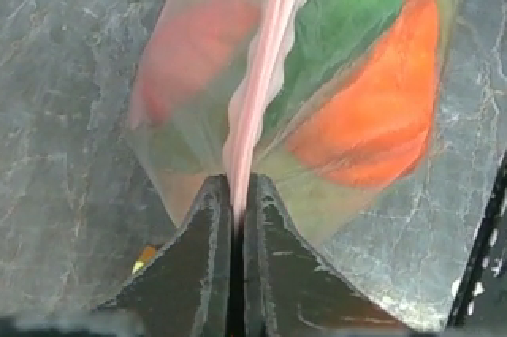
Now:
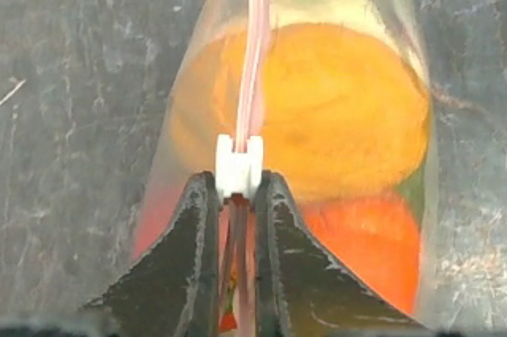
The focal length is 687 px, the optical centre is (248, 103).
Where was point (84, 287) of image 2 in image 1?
[64, 52]
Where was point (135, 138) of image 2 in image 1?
out of view
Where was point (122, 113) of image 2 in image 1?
out of view
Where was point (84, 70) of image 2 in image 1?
out of view
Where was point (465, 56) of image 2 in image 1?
out of view
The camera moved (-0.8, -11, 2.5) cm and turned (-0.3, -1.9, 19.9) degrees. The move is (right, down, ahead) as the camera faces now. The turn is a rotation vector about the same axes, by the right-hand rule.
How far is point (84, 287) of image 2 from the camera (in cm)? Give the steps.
In image 1: (64, 52)
Lens distortion: small
With the camera's turn undone = (64, 52) rotated by (0.3, 1.9, -19.9) degrees = (81, 110)
Disparity in y = 110 - 287 = -177 px
Pixels from centre = 110 - 103 = 7 px
Depth = (focal length * move down - pixels from centre * move ahead) / disparity = (687 * (-11) - 7 * 2.5) / (-177) = (-7557 - 17.5) / (-177) = -7574.5 / (-177) = 42.8 cm
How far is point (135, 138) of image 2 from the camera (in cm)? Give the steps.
In image 1: out of view, so can't triangulate
Depth ~ 47.0 cm
